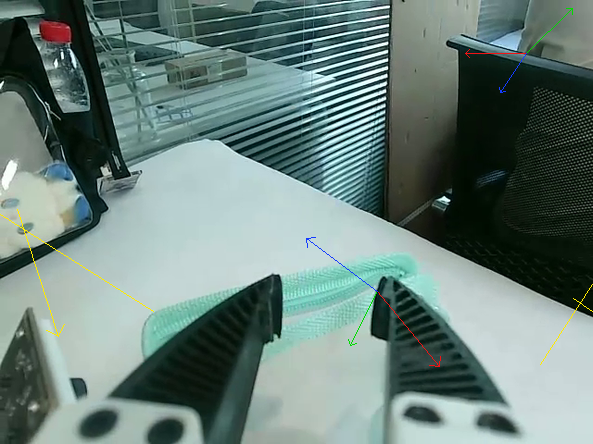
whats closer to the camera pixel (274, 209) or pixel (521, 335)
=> Should be pixel (521, 335).
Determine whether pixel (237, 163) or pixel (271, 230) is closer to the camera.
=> Pixel (271, 230).
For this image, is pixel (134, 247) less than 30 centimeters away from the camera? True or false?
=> False
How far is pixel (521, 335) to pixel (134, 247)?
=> Somewhere around 42.5 centimeters.
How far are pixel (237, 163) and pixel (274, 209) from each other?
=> Somewhere around 14.0 centimeters.
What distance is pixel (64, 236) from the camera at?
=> It's roughly 45.1 centimeters from the lens.
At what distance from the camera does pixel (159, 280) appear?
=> About 46.0 centimeters.
